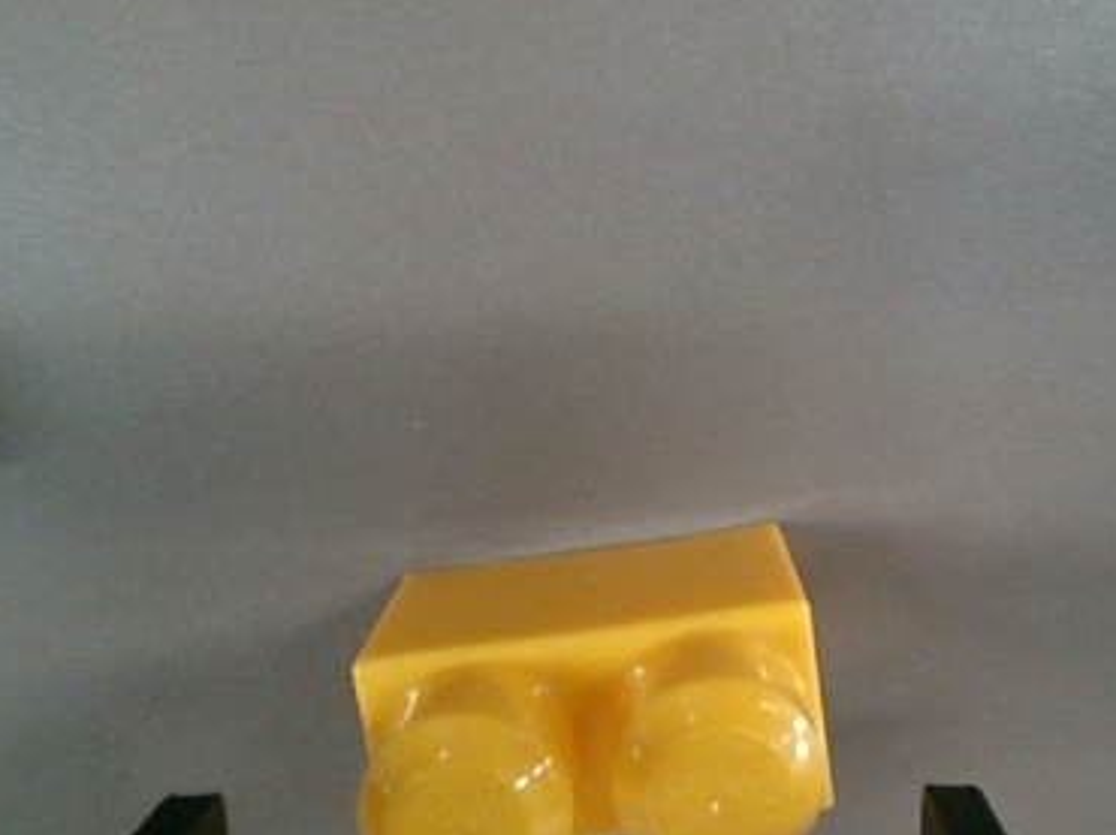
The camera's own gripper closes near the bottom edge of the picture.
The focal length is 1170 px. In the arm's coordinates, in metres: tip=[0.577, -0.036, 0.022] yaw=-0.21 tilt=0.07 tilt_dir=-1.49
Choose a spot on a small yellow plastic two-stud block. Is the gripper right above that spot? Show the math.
Small yellow plastic two-stud block: at (556, 703)
Spot straight below the gripper: (581, 813)
Gap right in the picture ≈ -0.003 m
Gap up in the picture ≈ 0.019 m
Picture right, in the arm's axes = (cos(yaw), sin(yaw)) = (cos(-0.21), sin(-0.21)) = (0.978, -0.208)
Picture up, in the arm's axes = (-sin(yaw), cos(yaw)) = (0.208, 0.978)
Move = gap right × picture right + gap up × picture up = -0.003 × (0.978, -0.208) + 0.019 × (0.208, 0.978) = (0.001, 0.019) m
Target = tip + move = (0.577, -0.036) + (0.001, 0.019) = (0.578, -0.017) m
Distance to move = √(0.001² + 0.019²) = 0.019 m
Lined up (within 0.02 m)? 0.019 < 0.02, so yes
